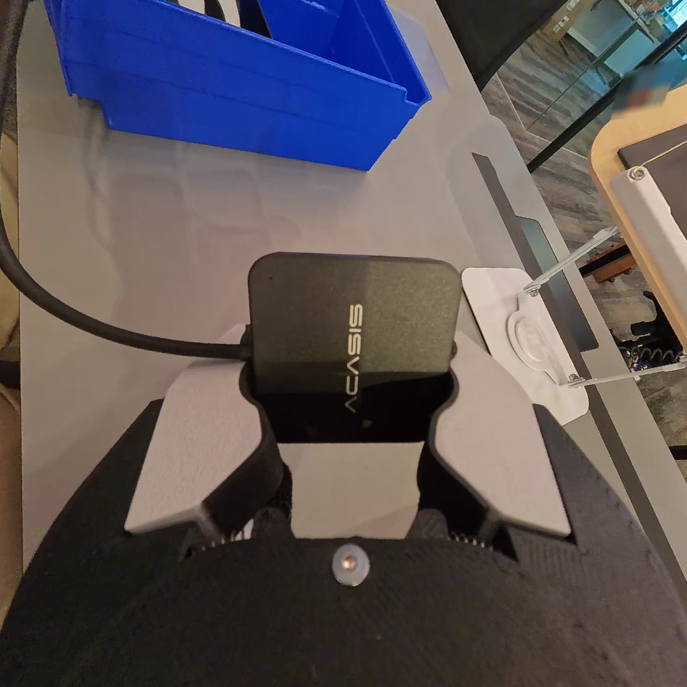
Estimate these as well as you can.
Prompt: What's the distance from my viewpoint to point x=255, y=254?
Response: 279 mm

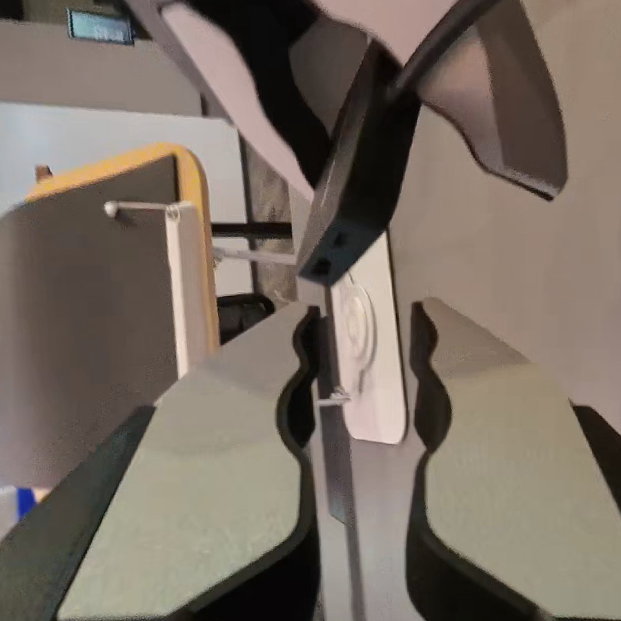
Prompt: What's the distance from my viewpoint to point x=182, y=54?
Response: 184 mm

